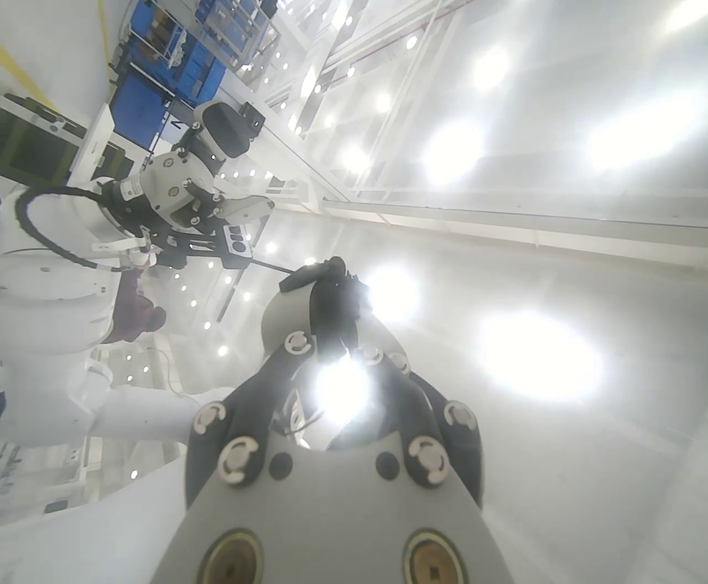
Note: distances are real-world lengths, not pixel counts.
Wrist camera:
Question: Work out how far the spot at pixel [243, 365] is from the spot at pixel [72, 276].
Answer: roughly 4.66 m

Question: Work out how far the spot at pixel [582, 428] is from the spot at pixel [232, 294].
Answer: roughly 5.69 m

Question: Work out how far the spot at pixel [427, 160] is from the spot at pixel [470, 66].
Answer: roughly 1.30 m

